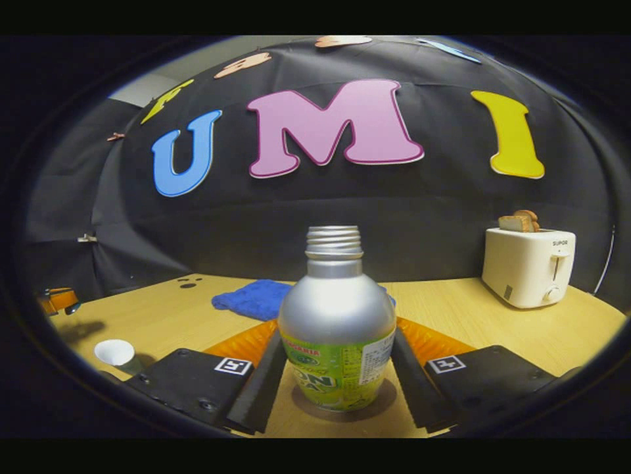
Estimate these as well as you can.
Prompt: between the spot at pixel 205,249 and the spot at pixel 249,193 which is further from camera
A: the spot at pixel 205,249 B: the spot at pixel 249,193
Response: A

Prompt: The spot at pixel 468,328 or the spot at pixel 493,334, which one's closer?
A: the spot at pixel 493,334 B: the spot at pixel 468,328
Response: A

Prompt: Between the spot at pixel 397,332 and the spot at pixel 254,126, which is nearer the lens?
A: the spot at pixel 397,332 B: the spot at pixel 254,126
Response: A

